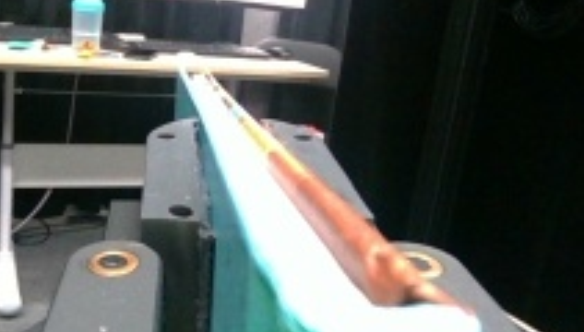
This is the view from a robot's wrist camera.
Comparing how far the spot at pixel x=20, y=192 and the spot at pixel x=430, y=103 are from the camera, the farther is the spot at pixel x=20, y=192.
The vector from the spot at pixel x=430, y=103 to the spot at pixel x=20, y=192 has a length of 1.3m.
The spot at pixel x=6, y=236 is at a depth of 1.8m.
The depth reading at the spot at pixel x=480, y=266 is 1.6m.
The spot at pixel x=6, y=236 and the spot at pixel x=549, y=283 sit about 1.5m from each other.
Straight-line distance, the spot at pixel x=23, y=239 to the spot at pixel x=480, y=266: 1.4m.
